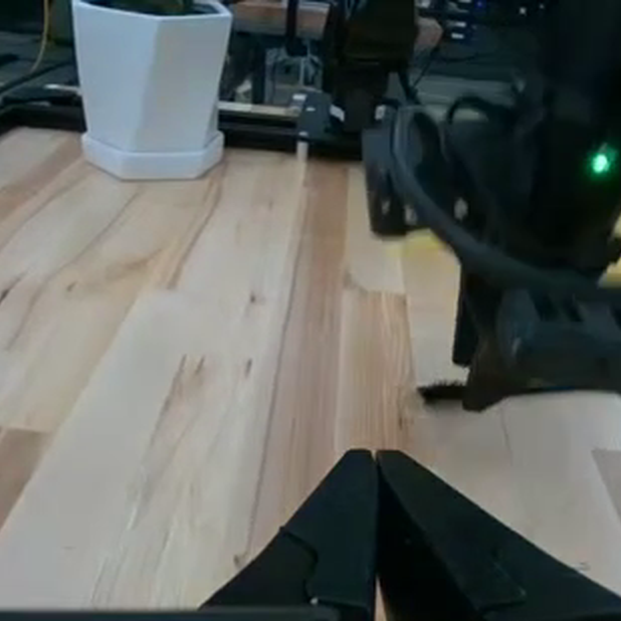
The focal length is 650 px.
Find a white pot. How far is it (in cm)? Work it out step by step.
Position in the image: (149, 57)
Edges: (81, 89), (218, 89)
Size in the image = 218 − 81 = 137 px
Actual size ≈ 11.9 cm
Distance = focal length × actual size / size in the image = 650 × 11.9 / 137 = 56.5 cm
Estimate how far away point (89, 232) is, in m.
0.49
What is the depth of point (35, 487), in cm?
28.1
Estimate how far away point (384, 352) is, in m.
0.39
